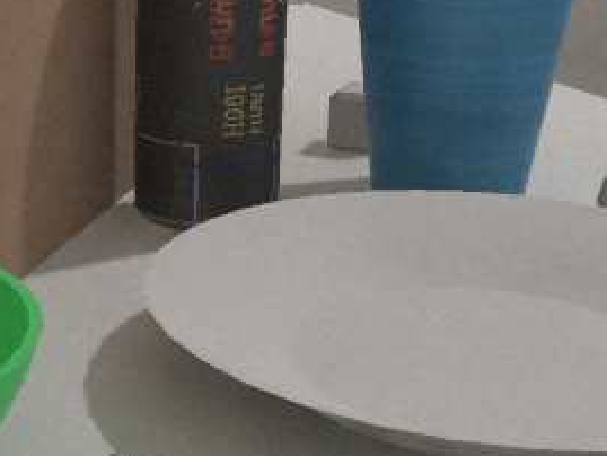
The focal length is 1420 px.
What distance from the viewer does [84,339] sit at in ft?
1.322

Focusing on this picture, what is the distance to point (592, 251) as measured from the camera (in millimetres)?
457

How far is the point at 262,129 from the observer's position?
1.624ft

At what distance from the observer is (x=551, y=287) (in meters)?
0.448

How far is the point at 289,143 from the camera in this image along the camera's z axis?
626 mm
